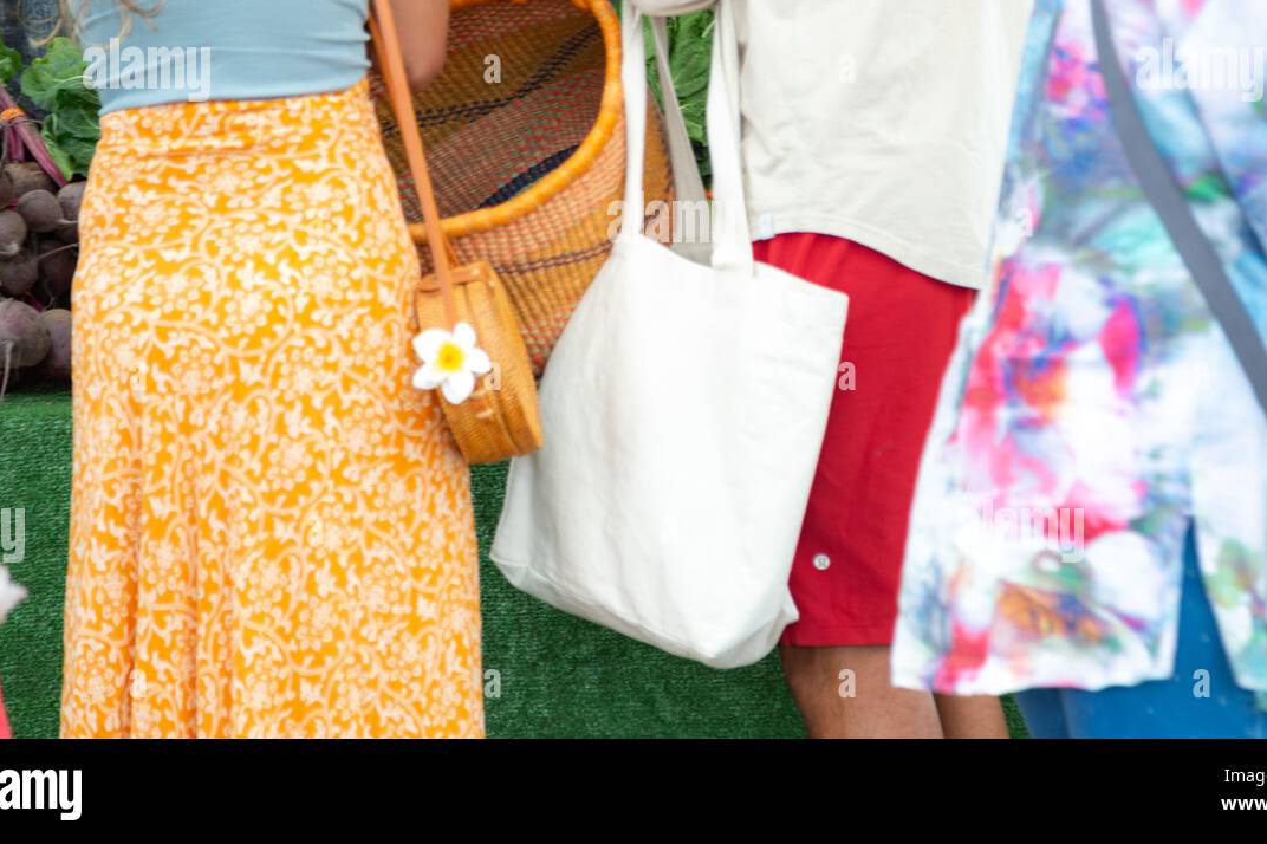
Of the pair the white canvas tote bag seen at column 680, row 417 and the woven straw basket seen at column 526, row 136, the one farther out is the woven straw basket.
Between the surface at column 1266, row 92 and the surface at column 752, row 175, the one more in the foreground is the surface at column 1266, row 92.
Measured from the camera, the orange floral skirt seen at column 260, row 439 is two hundred thirty-three centimetres away.
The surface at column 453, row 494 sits two hundred forty-three centimetres from the camera.
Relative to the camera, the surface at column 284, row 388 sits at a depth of two hundred thirty-three centimetres.
